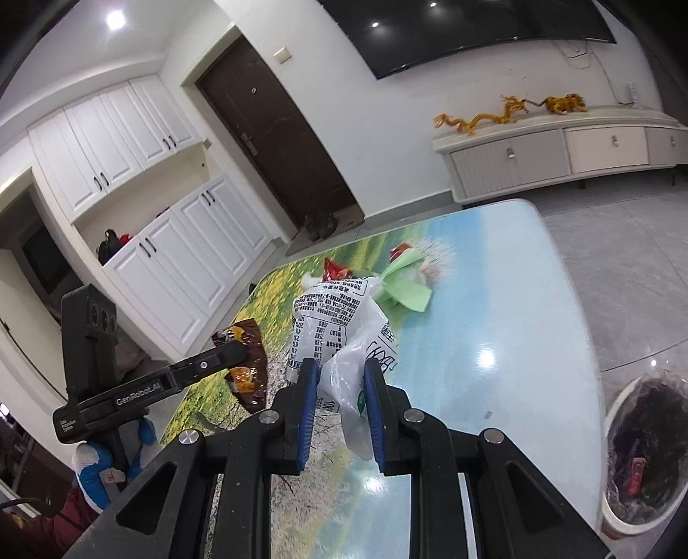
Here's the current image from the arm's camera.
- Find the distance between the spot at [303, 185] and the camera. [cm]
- 226.4 cm
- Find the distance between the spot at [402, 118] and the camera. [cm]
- 113.3 cm
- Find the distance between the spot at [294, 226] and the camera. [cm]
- 256.2 cm
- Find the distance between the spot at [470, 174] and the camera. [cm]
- 97.9 cm
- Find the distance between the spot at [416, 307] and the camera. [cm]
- 26.8 cm
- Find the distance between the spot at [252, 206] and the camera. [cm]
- 231.2 cm
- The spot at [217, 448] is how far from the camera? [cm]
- 6.5 cm
